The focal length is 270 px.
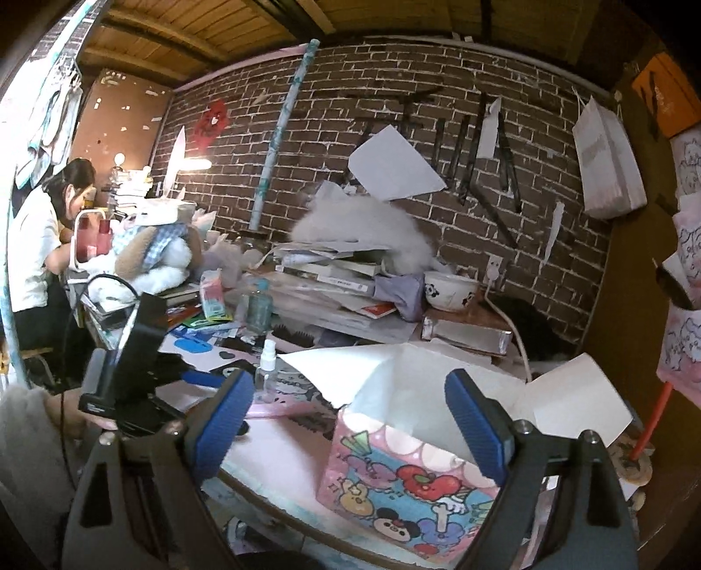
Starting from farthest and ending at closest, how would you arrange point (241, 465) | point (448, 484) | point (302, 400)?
point (302, 400)
point (241, 465)
point (448, 484)

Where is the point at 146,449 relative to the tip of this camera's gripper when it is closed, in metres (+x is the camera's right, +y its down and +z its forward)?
(-0.065, 0.011, -0.074)

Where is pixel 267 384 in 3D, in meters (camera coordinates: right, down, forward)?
(-0.110, 0.118, 0.337)

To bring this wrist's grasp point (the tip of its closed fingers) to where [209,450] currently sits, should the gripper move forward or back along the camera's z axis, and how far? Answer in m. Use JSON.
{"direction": "back", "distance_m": 0.062}

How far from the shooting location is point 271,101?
0.897 meters

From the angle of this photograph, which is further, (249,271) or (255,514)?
(249,271)

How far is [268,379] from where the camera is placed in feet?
1.090

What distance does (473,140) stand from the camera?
652 millimetres

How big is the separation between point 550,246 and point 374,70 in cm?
84.1

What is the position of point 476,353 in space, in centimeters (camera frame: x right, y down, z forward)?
(21.5, 9.7, 41.9)

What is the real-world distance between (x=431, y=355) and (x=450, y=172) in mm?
631

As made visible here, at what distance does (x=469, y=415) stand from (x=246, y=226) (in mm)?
1083

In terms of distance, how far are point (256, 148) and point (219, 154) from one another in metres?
0.244

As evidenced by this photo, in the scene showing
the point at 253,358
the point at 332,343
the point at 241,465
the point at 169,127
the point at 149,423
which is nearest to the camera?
the point at 149,423

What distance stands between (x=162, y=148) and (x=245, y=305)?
1.526 meters

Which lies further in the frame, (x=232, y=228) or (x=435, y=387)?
(x=232, y=228)

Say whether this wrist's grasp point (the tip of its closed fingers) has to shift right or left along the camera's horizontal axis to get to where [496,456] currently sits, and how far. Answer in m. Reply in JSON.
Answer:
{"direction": "right", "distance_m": 0.044}

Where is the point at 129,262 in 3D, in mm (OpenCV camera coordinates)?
(-382, -59, 348)

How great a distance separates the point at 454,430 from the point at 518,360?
0.706 feet

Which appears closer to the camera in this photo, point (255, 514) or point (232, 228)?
point (255, 514)

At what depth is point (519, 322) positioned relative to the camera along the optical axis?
1.509 ft

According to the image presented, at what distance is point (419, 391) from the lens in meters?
0.292

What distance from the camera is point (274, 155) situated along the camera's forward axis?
84.6 cm

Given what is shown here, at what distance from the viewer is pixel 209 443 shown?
68 millimetres

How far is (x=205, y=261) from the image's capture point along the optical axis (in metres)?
0.615

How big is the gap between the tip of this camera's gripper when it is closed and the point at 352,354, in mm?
132

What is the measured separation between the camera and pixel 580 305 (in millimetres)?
586
